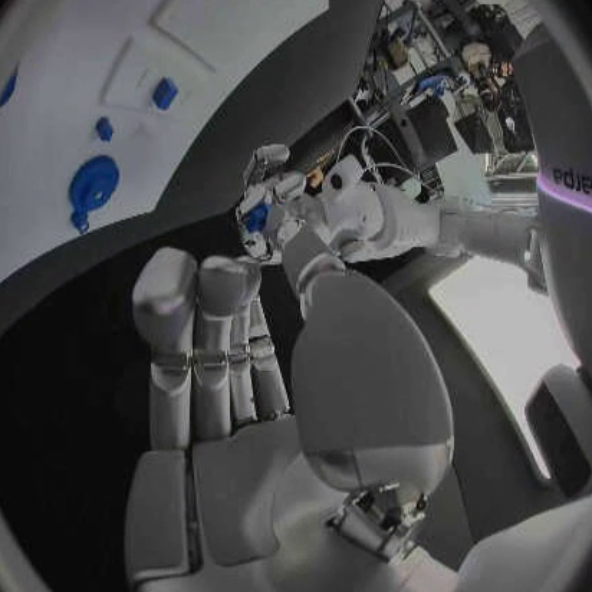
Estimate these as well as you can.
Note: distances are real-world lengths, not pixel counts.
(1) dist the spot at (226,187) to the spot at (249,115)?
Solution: 261 mm
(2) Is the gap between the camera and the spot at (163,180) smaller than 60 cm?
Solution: yes
